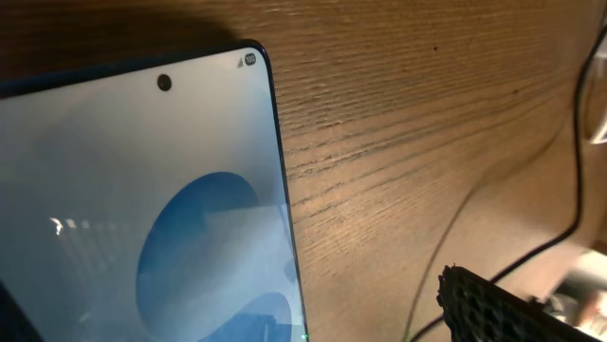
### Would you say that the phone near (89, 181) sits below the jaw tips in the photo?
no

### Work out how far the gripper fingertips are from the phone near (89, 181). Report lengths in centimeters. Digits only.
6.3

